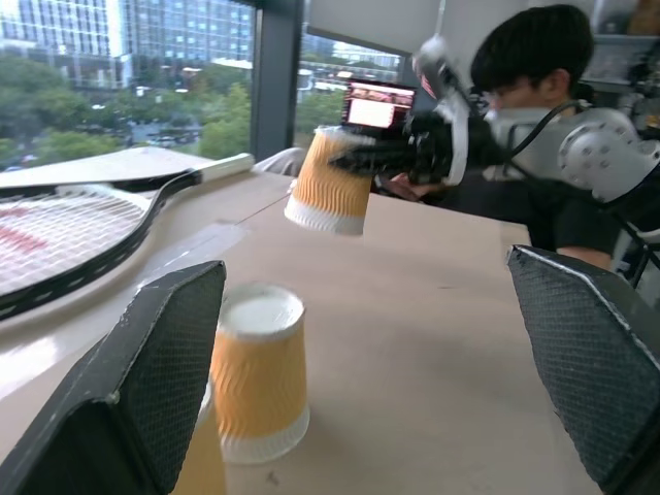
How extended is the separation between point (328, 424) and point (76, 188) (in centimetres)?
44.6

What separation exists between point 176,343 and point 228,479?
178 millimetres

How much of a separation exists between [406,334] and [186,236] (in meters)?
0.290

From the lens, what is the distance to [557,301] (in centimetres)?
7.9

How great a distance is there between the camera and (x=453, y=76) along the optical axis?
0.310 meters

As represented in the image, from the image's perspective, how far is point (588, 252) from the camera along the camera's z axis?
72.3 centimetres

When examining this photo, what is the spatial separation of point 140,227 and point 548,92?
757mm

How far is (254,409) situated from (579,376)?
0.171 m

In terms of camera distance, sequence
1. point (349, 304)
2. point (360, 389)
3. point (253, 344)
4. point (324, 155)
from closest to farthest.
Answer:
point (253, 344), point (360, 389), point (324, 155), point (349, 304)

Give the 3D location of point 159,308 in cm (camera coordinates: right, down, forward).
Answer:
(-2.9, 1.0, 6.8)

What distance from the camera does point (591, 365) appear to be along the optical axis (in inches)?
2.73

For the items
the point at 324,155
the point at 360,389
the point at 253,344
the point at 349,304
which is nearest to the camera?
the point at 253,344

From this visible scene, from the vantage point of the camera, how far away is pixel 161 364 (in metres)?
0.066

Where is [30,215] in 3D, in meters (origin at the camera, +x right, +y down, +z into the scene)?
(-0.337, -0.039, 0.451)

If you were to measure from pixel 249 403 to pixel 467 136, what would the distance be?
249 millimetres

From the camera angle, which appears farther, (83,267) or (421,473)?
(83,267)

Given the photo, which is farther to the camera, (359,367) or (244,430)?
(359,367)

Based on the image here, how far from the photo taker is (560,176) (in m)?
0.339

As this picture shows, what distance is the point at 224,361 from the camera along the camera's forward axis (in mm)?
203

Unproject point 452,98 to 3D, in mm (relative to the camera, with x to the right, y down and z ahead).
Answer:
(95, -118, 315)

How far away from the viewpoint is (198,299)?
3.28 inches

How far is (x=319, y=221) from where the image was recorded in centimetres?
34.4

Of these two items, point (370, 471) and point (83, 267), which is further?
point (83, 267)
